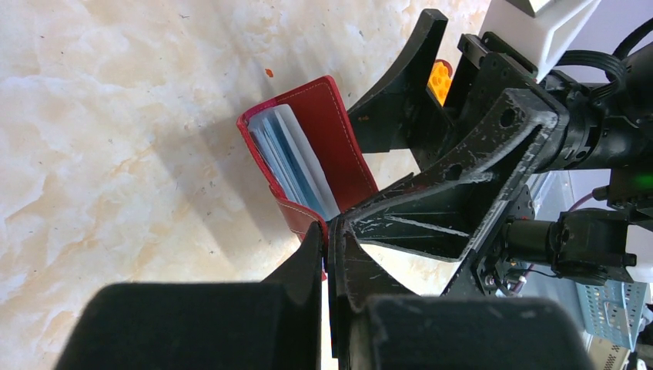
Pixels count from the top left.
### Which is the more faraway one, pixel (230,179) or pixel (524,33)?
Pixel (230,179).

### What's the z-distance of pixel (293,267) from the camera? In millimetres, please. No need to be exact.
Around 95 mm.

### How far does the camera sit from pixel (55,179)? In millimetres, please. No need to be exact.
Around 167 mm.

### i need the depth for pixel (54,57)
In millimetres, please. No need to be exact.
Around 166 mm.

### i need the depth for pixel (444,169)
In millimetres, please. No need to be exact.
Around 159 mm.

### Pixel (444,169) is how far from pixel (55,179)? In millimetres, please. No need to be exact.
Around 195 mm.

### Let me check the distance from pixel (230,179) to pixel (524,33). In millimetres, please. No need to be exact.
Around 189 mm.

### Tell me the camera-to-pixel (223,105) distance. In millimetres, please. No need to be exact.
Around 223 mm.

